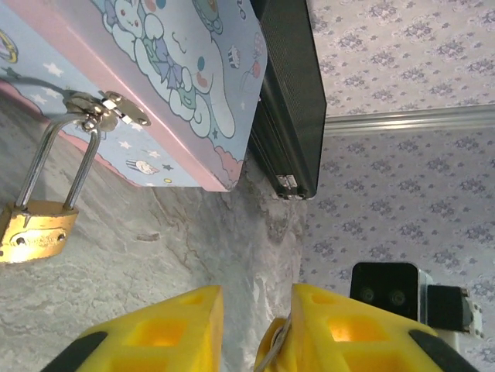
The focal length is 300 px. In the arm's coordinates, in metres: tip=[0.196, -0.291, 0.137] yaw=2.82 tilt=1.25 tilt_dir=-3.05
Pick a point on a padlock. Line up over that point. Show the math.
Padlock: at (35, 226)
Where the gripper would land: (18, 262)
Offset right in the image ≈ 0.003 m
Offset up in the image ≈ 0.016 m
Image right, in the arm's axes = (cos(yaw), sin(yaw)) = (cos(2.82), sin(2.82)) = (-0.949, 0.316)
Image up, in the arm's axes = (-sin(yaw), cos(yaw)) = (-0.316, -0.949)
Move = offset right * image right + offset up * image up = 0.003 * (-0.949, 0.316) + 0.016 * (-0.316, -0.949) = (-0.008, -0.014) m
Target = tip + move = (0.196, -0.291) + (-0.008, -0.014) = (0.188, -0.305) m
Length of the move = sqrt((-0.008)^2 + (-0.014)^2) = 0.016 m
Lined up before moving (within 0.02 m)? 0.016 < 0.02, so yes
